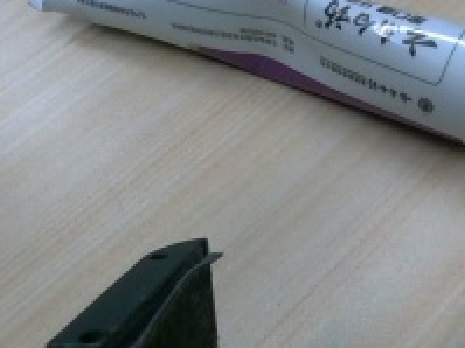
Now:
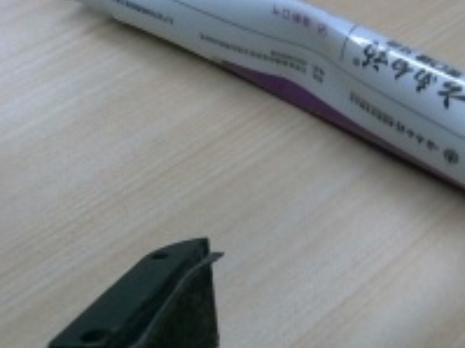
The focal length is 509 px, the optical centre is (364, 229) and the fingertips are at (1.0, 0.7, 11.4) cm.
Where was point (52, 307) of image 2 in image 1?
[59, 303]
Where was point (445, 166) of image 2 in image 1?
[422, 117]
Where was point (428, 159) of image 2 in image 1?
[405, 113]
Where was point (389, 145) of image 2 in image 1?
[368, 106]
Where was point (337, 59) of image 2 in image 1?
[302, 25]
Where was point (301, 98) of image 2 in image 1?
[278, 72]
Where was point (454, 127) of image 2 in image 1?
[423, 75]
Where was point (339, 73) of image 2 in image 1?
[307, 39]
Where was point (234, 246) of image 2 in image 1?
[224, 225]
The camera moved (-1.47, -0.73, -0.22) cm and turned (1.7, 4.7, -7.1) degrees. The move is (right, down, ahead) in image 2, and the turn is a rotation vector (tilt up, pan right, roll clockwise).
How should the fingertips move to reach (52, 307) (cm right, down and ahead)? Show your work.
Match in image 1: (59, 303)
Lens distortion: small
Corrected for the turn = (59, 303) rotated by (-1.7, -4.7, 7.1) degrees = (-10, 280)
Disparity in x = -10 - 52 = -62 px
Pixels from centre = -10 - 364 = -374 px
Depth = (focal length * move right - pixels from centre * move ahead) / disparity = (509 * (-1.47) - (-374) * (-0.22)) / (-62) = (-748.23 - 82.28) / (-62) = -830.51 / (-62) = 13.4 cm
Right of the camera = (x - centre x) * depth / focal length = (52 - 364) * 13.4 / 509 = -8.2 cm
Down from the camera = (y - centre y) * depth / focal length = (307 - 229) * 13.4 / 509 = 2.1 cm
From the fingertips = (right, down, depth) - fingertips = (-8.2, 2.1, 13.4) - (1.0, 0.7, 11.4) = (-9.2, 1.4, 2.0) cm
Between the fingers? no
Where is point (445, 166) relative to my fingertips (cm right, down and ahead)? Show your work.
Match in image 1: (422, 117)
Lens distortion: small
Corrected for the turn = (422, 117) rotated by (-1.7, -4.7, 7.1) degrees = (392, 139)
Disparity in x = 392 - 445 = -53 px
Pixels from centre = 392 - 364 = 28 px
Depth = (focal length * move right - pixels from centre * move ahead) / disparity = (509 * (-1.47) - 28 * (-0.22)) / (-53) = (-748.23 - (-6.16)) / (-53) = -742.07 / (-53) = 14.0 cm
Right of the camera = (x - centre x) * depth / focal length = (445 - 364) * 14.0 / 509 = 2.2 cm
Down from the camera = (y - centre y) * depth / focal length = (166 - 229) * 14.0 / 509 = -1.7 cm
From the fingertips = (right, down, depth) - fingertips = (2.2, -1.7, 14.0) - (1.0, 0.7, 11.4) = (1.2, -2.4, 2.6) cm
Between the fingers? no
